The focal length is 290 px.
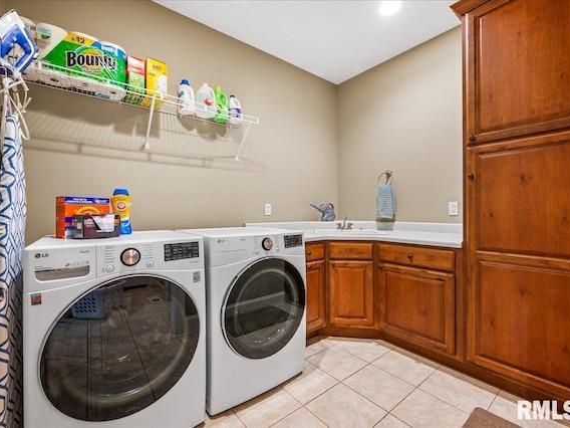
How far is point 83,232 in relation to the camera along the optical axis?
1302 millimetres

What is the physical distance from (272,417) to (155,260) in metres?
1.01

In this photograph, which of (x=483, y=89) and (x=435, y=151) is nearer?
(x=483, y=89)

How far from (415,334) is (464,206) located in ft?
3.09

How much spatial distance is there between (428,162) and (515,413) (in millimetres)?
1812

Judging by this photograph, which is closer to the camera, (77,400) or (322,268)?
(77,400)

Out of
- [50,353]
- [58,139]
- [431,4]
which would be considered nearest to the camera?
[50,353]

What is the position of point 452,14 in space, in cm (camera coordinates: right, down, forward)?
(126, -151, 223)

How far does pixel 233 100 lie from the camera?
2.29 metres

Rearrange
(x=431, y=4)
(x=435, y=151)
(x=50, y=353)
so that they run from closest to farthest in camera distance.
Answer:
(x=50, y=353)
(x=431, y=4)
(x=435, y=151)

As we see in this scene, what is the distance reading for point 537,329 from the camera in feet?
5.17

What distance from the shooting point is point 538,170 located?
1.57 m

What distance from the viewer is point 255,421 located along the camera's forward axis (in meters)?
1.47

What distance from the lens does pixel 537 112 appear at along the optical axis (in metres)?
1.57

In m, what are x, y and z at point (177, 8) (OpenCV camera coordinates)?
(-0.79, -1.50, 2.11)

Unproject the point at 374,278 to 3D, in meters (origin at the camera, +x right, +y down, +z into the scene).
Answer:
(0.70, 0.51, 2.30)

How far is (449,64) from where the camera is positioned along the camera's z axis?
2.42 m

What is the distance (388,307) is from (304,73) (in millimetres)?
2351

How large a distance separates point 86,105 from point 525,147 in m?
2.59

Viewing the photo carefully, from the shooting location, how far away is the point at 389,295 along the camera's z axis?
2220mm

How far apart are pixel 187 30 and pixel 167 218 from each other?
1.44 meters

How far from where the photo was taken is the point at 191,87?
215 centimetres

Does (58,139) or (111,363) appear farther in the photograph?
(58,139)
